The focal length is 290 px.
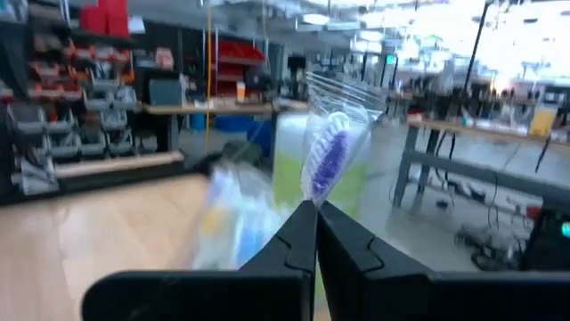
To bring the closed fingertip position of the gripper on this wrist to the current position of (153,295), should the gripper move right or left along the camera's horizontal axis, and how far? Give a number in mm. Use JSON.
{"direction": "left", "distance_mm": 27}

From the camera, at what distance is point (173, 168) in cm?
68.4

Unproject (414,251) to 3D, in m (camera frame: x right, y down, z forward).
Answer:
(0.916, 0.643, 2.042)

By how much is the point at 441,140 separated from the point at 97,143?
2937 mm

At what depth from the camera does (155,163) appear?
0.715 meters

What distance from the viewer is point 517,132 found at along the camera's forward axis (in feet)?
6.822

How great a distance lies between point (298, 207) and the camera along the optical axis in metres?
0.097

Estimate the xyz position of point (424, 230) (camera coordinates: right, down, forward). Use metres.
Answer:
(1.133, 0.563, 2.347)

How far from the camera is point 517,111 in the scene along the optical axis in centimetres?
241.0

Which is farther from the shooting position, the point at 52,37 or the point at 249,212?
the point at 52,37

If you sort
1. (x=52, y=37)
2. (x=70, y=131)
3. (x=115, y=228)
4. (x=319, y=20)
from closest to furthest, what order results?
1. (x=52, y=37)
2. (x=115, y=228)
3. (x=70, y=131)
4. (x=319, y=20)

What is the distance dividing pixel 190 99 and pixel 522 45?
4.192m

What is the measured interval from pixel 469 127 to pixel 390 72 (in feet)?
9.367

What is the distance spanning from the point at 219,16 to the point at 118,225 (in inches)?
195.99

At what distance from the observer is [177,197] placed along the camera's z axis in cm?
58.8

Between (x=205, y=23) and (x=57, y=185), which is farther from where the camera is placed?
(x=205, y=23)

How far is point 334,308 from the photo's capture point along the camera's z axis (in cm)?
7.9

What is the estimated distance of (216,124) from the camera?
13.035 feet

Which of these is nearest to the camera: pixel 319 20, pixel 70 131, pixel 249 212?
pixel 249 212

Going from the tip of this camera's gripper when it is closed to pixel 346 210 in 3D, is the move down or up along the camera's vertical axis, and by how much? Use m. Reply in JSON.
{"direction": "down", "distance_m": 0.034}

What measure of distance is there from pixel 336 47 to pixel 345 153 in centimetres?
555.2

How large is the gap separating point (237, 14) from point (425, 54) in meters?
3.198

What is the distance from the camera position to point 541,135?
1961 millimetres

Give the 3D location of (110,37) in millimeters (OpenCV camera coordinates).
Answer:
(-1116, -787, 1811)

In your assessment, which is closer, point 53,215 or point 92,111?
point 53,215

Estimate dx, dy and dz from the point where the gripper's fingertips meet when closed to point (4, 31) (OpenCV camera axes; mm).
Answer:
(-275, -141, 160)

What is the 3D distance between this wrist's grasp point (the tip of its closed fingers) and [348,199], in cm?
20.6
